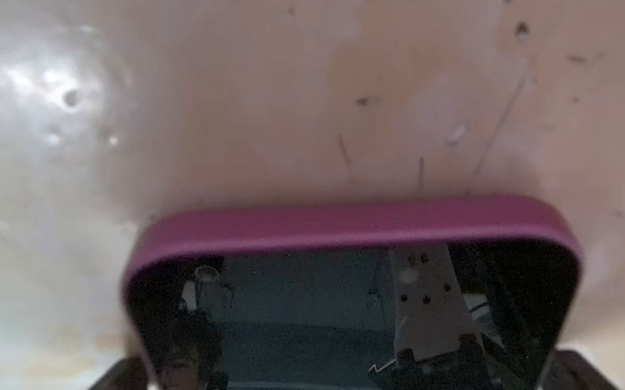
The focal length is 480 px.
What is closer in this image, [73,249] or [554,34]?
[554,34]

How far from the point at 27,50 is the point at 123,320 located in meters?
0.052

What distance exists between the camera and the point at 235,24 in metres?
0.061

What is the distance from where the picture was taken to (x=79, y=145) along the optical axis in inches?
2.83

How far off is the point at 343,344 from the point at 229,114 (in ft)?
0.156

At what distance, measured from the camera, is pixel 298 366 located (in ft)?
0.317

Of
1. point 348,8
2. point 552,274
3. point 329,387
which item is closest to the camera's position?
point 348,8

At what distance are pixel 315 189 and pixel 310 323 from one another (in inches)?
0.97

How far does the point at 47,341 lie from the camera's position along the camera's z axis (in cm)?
9.9

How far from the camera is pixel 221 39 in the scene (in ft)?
0.203

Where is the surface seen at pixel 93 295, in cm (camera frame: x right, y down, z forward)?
(-3.9, 1.6, 9.2)

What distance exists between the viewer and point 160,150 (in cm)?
7.3

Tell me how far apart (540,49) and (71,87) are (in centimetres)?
6.5

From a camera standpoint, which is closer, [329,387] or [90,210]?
[90,210]

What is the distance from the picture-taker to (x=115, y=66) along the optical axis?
64mm

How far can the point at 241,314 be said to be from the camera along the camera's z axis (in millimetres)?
86

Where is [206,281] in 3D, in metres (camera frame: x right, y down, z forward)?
(-0.017, 0.012, 0.079)

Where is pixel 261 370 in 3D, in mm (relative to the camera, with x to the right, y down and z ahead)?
(-9, 31, 97)

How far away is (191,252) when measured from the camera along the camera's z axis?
7.4cm

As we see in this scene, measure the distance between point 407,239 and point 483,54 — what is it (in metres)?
0.028

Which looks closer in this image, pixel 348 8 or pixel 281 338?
pixel 348 8

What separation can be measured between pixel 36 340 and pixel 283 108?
0.068 metres

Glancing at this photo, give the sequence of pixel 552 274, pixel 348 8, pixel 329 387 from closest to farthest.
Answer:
pixel 348 8, pixel 552 274, pixel 329 387
